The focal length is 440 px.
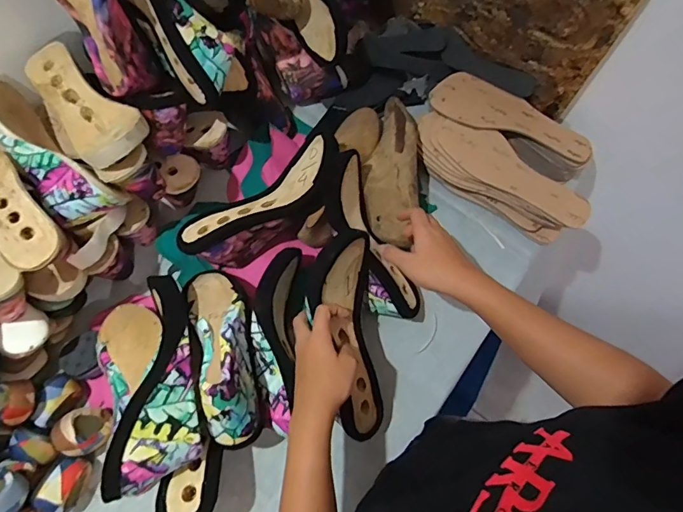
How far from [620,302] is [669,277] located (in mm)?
130

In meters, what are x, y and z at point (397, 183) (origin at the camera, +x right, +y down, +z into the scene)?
(0.078, -0.102, 0.623)

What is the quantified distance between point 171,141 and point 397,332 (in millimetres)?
398

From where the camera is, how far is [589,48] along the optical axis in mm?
577

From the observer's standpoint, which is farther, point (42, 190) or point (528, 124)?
point (528, 124)

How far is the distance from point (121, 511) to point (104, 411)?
118mm

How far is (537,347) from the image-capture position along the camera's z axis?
0.427m

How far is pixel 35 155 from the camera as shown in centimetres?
52.8

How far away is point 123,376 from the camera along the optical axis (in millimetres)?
530

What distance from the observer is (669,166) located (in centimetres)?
65.3

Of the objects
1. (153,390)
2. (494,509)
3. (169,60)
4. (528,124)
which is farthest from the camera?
(528,124)

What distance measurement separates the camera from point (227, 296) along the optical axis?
1.817 feet

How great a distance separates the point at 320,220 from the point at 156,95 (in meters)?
0.257

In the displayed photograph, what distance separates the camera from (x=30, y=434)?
0.529 meters

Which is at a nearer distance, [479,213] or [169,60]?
[169,60]

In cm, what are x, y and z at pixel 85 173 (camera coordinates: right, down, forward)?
(-29.0, -9.4, 50.4)

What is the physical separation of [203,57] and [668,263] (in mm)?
844

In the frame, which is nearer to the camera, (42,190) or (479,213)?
(42,190)

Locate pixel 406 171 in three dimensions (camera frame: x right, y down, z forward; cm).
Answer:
(9.1, -11.9, 62.6)

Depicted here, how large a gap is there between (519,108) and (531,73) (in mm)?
51

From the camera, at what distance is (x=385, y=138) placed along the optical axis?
67.0 cm

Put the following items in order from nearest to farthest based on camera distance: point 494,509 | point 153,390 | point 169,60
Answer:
point 494,509 → point 153,390 → point 169,60

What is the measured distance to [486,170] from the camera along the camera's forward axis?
2.090ft
